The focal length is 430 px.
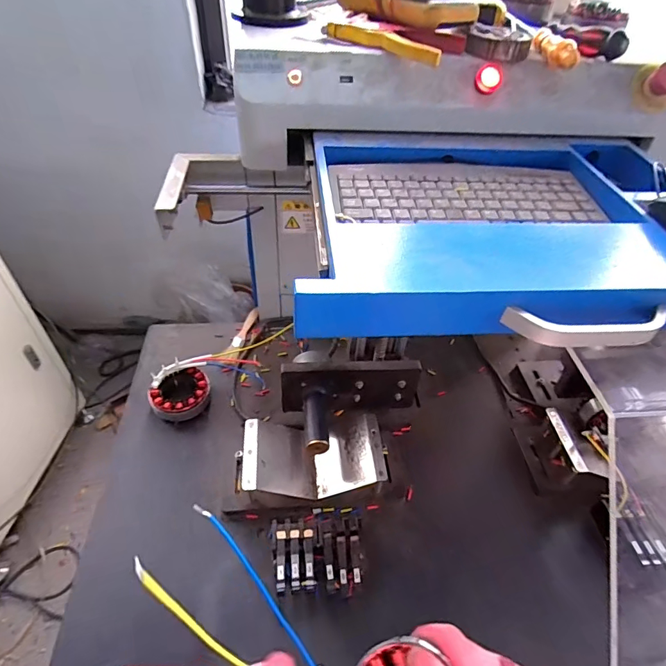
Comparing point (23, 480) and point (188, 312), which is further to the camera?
point (188, 312)

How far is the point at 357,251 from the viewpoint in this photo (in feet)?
1.238

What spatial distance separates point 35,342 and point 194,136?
2.745 ft

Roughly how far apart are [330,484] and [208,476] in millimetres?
167

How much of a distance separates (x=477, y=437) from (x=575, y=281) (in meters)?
0.364

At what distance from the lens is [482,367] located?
0.767m

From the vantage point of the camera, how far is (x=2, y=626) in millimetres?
1112

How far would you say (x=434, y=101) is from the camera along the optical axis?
0.521 m

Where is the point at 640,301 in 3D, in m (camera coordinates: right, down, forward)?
(0.255, -0.026, 0.360)

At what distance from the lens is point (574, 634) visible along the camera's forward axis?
0.496 meters

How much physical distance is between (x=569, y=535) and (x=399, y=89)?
59.3 cm

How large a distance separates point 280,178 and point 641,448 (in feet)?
2.090

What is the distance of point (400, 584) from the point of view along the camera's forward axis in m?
0.513

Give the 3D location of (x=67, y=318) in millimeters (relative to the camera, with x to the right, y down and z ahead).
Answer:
(-1083, -59, 1774)

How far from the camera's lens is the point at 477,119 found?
529 mm

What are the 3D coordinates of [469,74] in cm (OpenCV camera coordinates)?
(16.5, -31.1, 52.3)

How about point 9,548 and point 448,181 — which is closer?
point 448,181

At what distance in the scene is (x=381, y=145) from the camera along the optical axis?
0.530m

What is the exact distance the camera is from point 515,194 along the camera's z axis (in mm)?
489

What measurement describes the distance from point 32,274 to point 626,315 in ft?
6.383

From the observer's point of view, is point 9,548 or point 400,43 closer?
point 400,43

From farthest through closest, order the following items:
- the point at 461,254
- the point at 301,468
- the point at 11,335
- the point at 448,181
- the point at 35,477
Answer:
the point at 35,477 → the point at 11,335 → the point at 301,468 → the point at 448,181 → the point at 461,254

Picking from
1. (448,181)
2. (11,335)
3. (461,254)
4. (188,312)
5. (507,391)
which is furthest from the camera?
(188,312)
